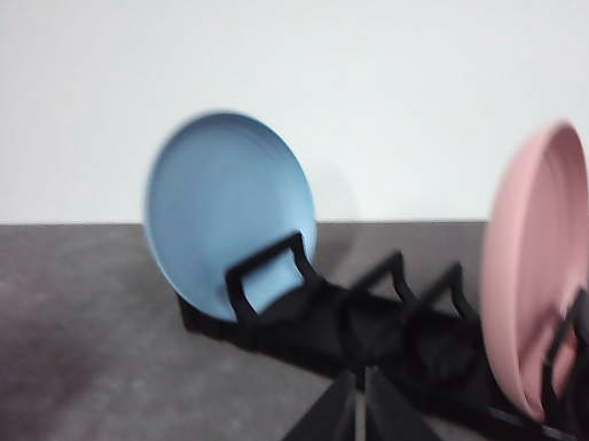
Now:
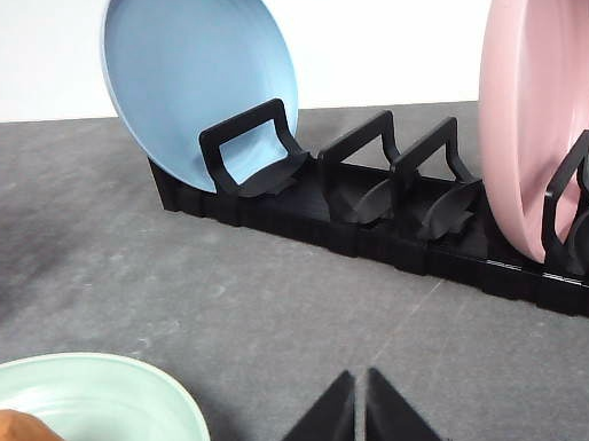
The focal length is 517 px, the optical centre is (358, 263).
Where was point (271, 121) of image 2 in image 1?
[289, 249]
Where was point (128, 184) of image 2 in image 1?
[152, 301]
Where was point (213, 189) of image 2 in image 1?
[234, 319]
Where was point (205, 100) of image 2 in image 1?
[230, 232]
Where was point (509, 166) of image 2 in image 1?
[507, 343]
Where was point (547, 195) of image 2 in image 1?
[543, 358]
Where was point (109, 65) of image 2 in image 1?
[148, 212]
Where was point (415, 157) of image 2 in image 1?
[423, 303]
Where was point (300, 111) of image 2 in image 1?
[315, 225]
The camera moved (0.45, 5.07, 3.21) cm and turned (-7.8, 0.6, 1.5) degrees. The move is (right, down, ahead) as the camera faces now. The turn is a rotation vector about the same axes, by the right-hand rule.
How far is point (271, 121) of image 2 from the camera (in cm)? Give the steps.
Same point in image 1: (289, 249)
Lens distortion: small
Corrected for the turn = (289, 249) rotated by (7.8, -0.6, -1.5) degrees = (281, 180)
Shift in y = 180 - 121 = 59 px
Pixels from centre = 180 - 263 = -83 px
Depth = (focal length * move down - pixels from centre * move ahead) / shift = (517 * 5.07 - (-83) * 3.21) / 59 = (2621.19 - (-266.43)) / 59 = 2887.62 / 59 = 48.9 cm
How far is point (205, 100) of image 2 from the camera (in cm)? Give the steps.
Same point in image 1: (230, 232)
Lens distortion: small
Corrected for the turn = (230, 232) rotated by (7.8, -0.6, -1.5) degrees = (220, 164)
Shift in y = 164 - 100 = 64 px
Pixels from centre = 164 - 263 = -99 px
Depth = (focal length * move down - pixels from centre * move ahead) / shift = (517 * 5.07 - (-99) * 3.21) / 64 = (2621.19 - (-317.79)) / 64 = 2938.98 / 64 = 45.9 cm
